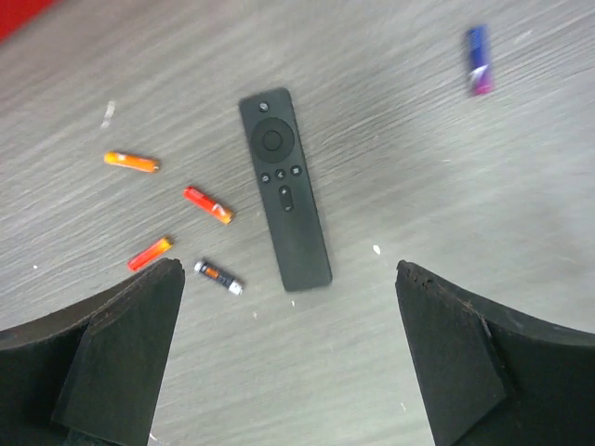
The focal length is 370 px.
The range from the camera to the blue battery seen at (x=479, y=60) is 23.6cm.
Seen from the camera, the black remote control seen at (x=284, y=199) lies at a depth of 26.9cm.
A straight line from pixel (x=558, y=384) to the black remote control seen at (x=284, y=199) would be 22.1cm long.
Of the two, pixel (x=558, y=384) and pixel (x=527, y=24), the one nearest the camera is pixel (x=558, y=384).
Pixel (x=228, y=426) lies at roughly 32.8cm from the camera.
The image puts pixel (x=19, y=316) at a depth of 34.2cm.
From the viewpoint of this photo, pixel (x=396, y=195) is 26.8cm away.
